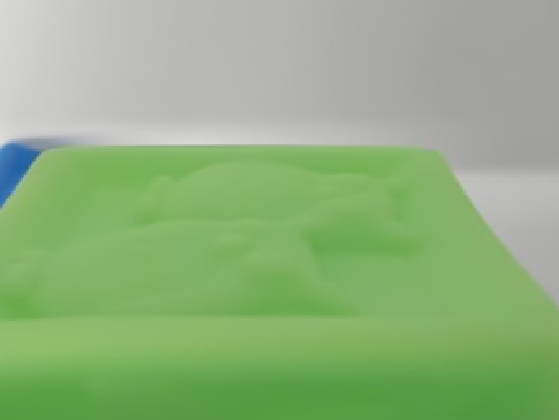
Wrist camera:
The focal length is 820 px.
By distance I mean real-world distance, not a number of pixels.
Distance between point column 251, row 114 and point column 2, row 200 please
A rough figure will do.
Answer: It's about 76mm.
does point column 68, row 365 sit further than 110mm away from the lens
Reply YES or NO.
Answer: NO
Could you work out the distance between point column 494, row 25 and point column 313, row 398? A rough figure will do.
Answer: Best guess: 189mm.
Distance between point column 83, row 73 and point column 405, row 77 please
A rough figure will do.
Answer: Just about 95mm.
